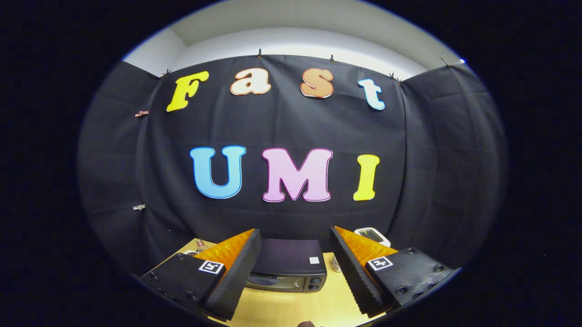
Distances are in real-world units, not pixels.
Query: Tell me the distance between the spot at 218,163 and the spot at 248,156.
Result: Around 158 millimetres.
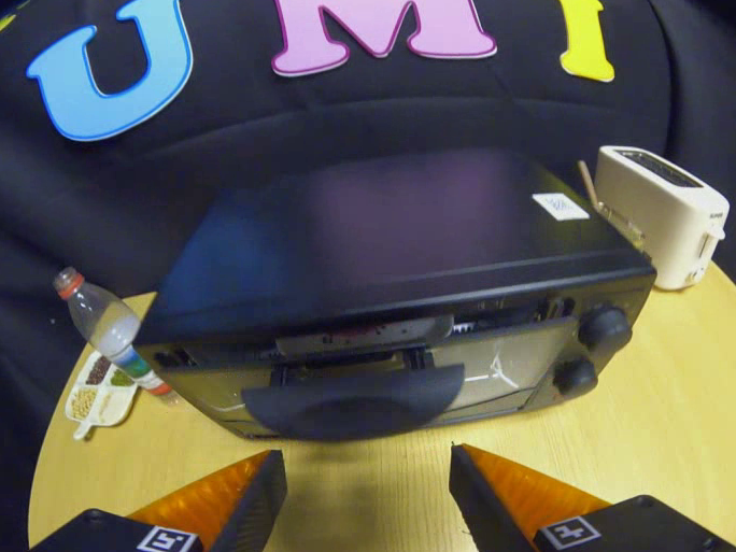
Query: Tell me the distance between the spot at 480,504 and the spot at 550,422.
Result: Around 189 millimetres.
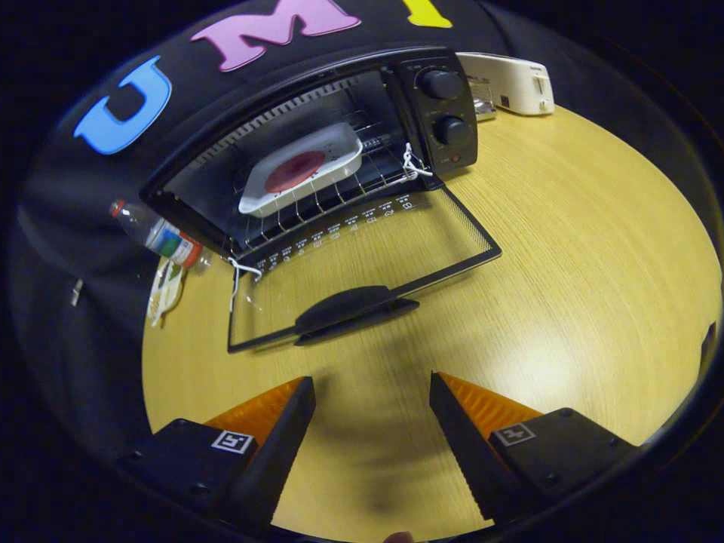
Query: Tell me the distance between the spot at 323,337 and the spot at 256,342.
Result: Around 69 millimetres.
